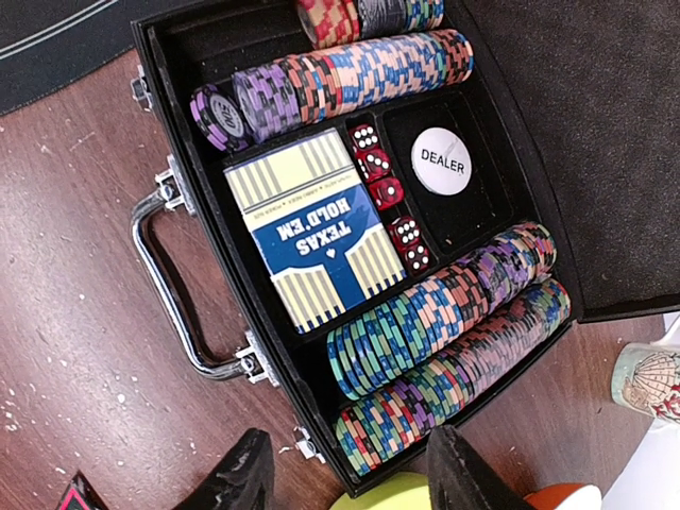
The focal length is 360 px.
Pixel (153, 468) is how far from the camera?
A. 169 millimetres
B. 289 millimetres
A
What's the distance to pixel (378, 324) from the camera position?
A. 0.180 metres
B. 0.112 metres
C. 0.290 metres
A
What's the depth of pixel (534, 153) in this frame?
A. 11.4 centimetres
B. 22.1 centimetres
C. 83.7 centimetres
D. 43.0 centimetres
B
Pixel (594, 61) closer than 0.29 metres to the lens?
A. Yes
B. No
A
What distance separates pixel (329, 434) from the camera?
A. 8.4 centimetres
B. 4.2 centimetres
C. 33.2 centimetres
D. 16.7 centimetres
D
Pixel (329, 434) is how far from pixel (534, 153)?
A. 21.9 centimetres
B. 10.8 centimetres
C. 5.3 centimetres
A
